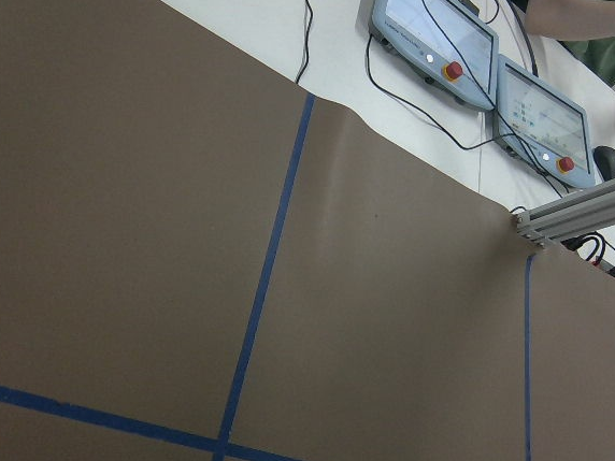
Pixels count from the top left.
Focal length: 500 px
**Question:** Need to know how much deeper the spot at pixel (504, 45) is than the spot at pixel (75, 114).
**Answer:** Around 26.2 inches, I think.

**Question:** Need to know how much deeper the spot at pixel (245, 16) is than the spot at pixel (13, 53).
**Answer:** Around 11.6 inches, I think.

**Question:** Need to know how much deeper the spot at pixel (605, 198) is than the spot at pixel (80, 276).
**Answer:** Around 8.7 inches, I think.

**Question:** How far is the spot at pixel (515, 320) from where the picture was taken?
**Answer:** Somewhere near 26.5 inches.

